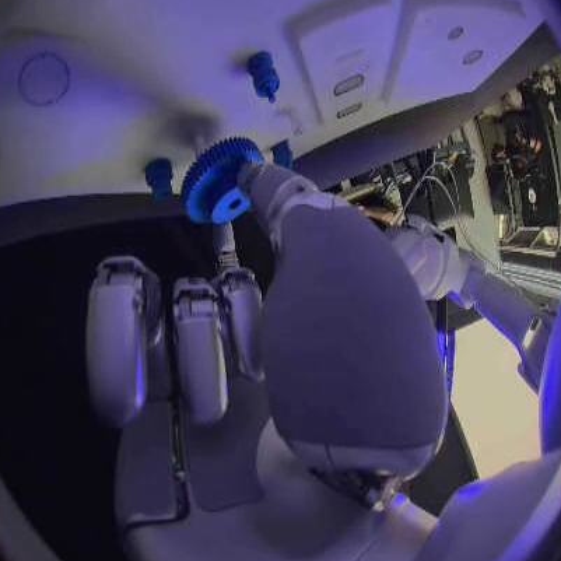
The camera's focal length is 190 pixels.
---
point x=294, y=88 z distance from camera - 101 mm
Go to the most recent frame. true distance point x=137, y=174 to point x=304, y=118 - 147 mm
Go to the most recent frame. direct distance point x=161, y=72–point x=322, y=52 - 82 mm
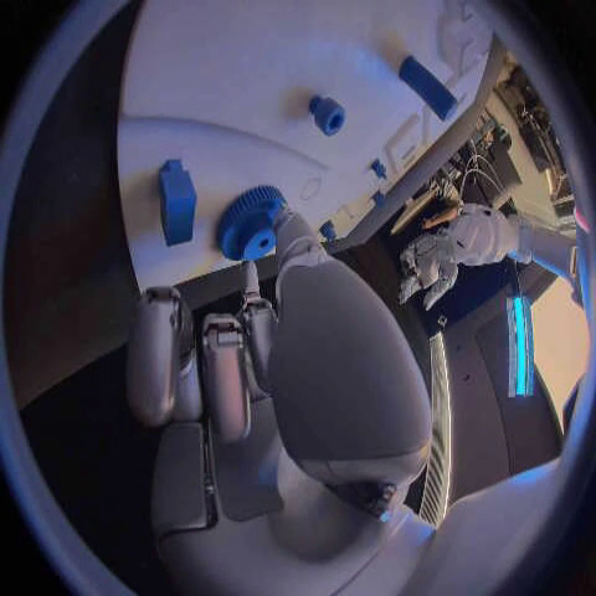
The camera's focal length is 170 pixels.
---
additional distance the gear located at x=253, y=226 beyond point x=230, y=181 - 23 mm
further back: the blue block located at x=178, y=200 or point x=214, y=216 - point x=214, y=216
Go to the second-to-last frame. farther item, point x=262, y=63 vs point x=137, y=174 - point x=137, y=174
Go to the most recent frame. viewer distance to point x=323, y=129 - 61 mm
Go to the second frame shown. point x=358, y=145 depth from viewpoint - 116 mm
